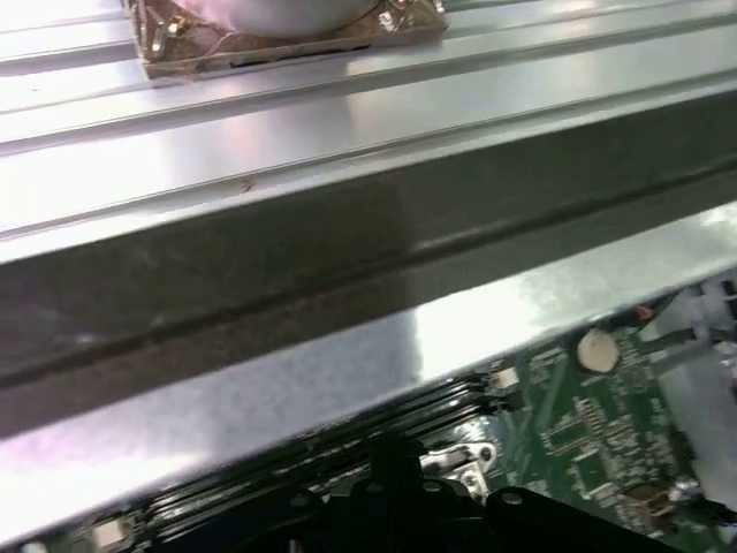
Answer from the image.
[request] What's the camera depth reading for the point at (60,86)?
[reply] about 8.0 inches
[request] From the camera, how far is the point at (438,396)?
[reply] about 7.3 inches
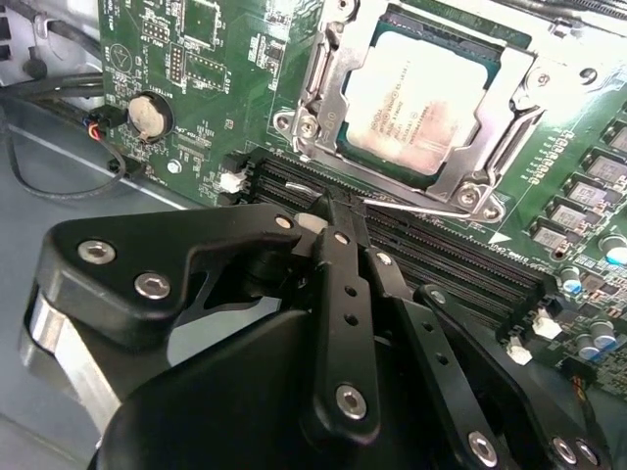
[request] What's the camera depth reading for the point at (377,158)?
[reply] about 6.1 inches
[request] From the camera, how far is the point at (592,218)?
[reply] about 5.7 inches
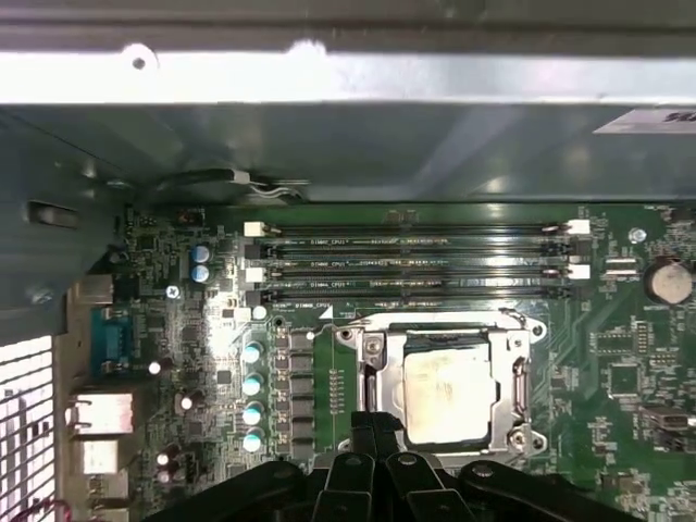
[request] What's the camera depth reading for the point at (399,384)?
[reply] about 8.0 inches
[request] From the camera, how far is the point at (195,191)?
[reply] about 7.1 inches
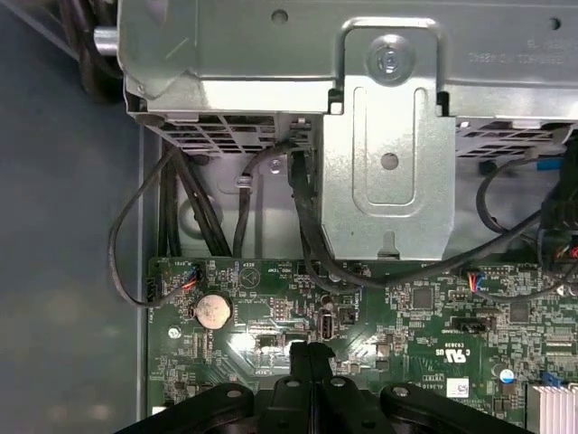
[request] What's the camera depth reading for the point at (393,61)?
[reply] about 5.1 inches
[request] From the camera, how far is the point at (405,140)?
[reply] about 5.1 inches
